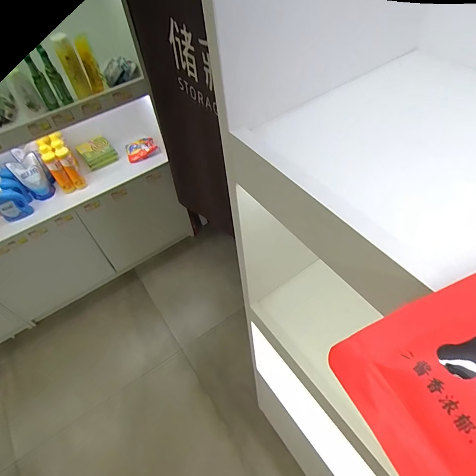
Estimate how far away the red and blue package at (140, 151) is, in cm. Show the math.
Edges: (127, 157), (157, 145)
True size ≈ 14.3 cm
Size in the image = √((157 - 127)² + (157 - 145)²) = 32 px
Focal length ≈ 330 px
Distance from the camera = focal length · true size / size in the image = 330 · 14.3 / 32 = 147.5 cm
